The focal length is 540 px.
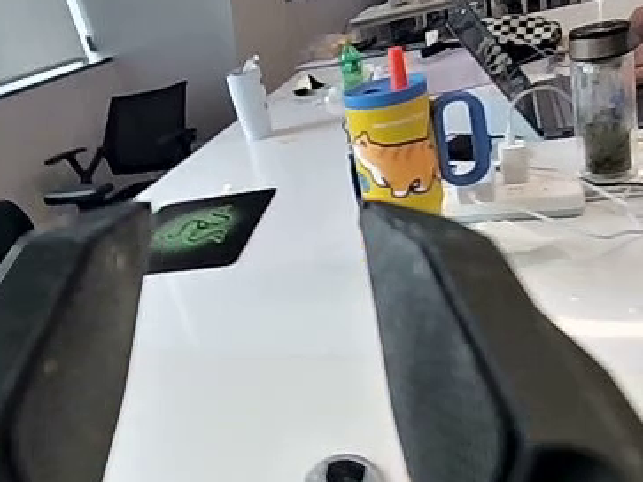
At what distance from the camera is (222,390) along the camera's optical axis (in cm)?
47.5

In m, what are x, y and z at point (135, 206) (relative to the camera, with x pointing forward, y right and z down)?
(0.091, -0.033, -0.006)

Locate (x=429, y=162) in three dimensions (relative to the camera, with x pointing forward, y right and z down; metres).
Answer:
(0.527, 0.101, -0.076)

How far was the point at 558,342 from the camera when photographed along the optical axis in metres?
0.065

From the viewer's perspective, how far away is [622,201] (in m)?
0.613

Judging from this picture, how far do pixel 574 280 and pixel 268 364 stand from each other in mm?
283

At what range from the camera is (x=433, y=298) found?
71 millimetres

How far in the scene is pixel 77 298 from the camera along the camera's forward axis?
6.4 cm

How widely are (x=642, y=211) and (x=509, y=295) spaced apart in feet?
1.989

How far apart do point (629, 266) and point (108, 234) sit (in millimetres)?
542

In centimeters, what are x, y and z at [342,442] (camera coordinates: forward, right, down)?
(40.0, 1.3, 14.2)

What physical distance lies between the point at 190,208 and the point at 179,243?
5.33 inches

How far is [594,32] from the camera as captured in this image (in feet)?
2.006

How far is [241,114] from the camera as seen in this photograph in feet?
3.888

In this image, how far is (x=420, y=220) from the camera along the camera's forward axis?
8.3 centimetres

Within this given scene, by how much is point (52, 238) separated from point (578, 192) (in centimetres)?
63.2

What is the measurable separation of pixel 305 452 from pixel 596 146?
1.610ft

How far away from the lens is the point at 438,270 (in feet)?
0.235
